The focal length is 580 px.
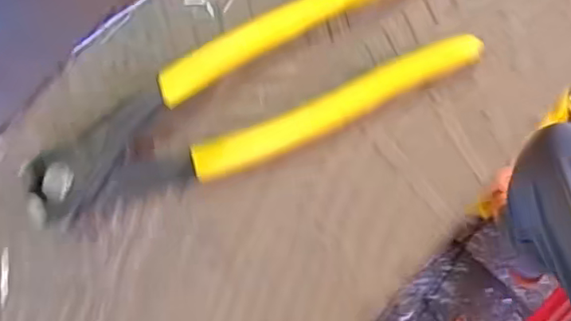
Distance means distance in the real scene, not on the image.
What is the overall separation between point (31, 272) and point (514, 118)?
197 mm

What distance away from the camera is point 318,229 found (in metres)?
0.210

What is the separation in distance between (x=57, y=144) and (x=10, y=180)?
0.021 m

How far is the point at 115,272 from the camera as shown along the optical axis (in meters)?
0.239

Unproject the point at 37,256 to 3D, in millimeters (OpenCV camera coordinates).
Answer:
(-95, 38, 247)

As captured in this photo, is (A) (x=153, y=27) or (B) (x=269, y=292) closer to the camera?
(B) (x=269, y=292)

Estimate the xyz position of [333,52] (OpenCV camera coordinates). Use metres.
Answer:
(0.019, -0.040, 0.213)

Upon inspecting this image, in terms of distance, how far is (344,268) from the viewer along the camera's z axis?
20.5 centimetres

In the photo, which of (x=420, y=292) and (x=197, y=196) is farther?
(x=420, y=292)

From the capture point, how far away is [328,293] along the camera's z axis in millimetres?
207

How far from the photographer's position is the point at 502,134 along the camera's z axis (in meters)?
0.189

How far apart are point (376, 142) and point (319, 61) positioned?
0.037 m

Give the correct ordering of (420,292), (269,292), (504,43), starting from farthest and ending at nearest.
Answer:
(420,292) > (269,292) > (504,43)

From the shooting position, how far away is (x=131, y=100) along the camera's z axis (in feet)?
0.797

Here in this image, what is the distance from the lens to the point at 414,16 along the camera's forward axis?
0.203 metres

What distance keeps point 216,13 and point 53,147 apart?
8.2 centimetres

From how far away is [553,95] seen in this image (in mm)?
187

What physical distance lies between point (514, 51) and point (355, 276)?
3.82 inches

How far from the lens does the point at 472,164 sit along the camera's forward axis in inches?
7.60

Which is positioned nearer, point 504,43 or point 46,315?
point 504,43

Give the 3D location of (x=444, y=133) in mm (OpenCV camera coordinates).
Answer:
(56, -10, 197)

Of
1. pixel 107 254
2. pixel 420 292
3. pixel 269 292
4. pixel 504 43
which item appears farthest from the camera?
pixel 420 292

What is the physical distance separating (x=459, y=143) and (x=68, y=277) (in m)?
0.159
